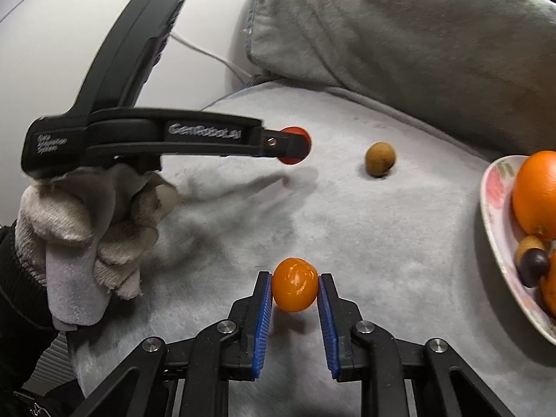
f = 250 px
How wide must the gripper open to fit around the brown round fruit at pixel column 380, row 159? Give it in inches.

About 1.0in, judging by the image.

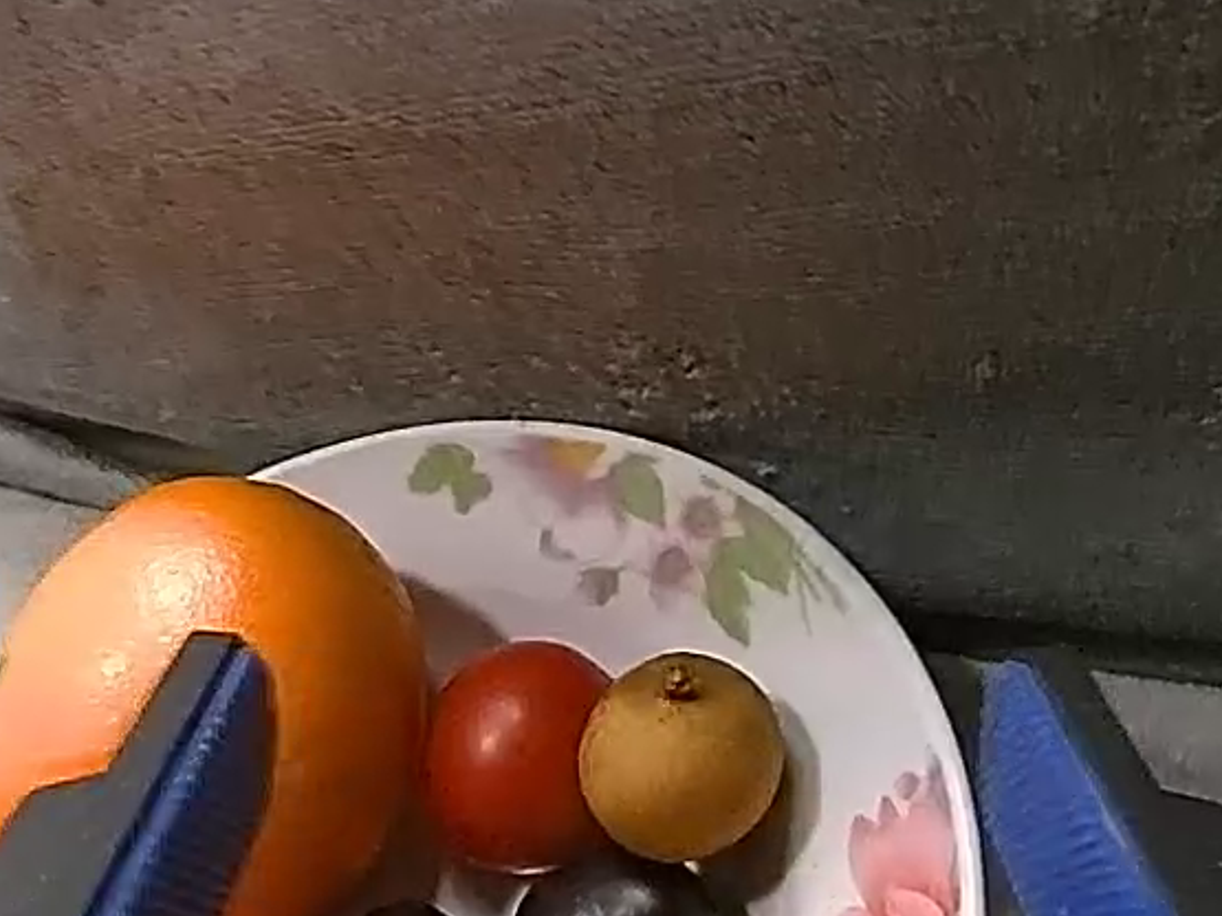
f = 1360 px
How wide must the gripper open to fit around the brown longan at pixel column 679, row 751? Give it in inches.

About 1.1in, judging by the image.

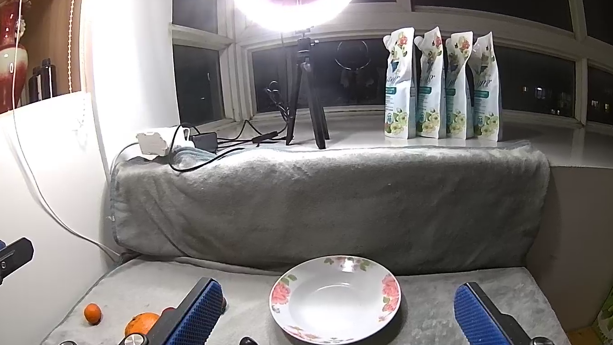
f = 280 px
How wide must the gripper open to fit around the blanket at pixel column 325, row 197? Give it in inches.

About 6.4in, judging by the image.

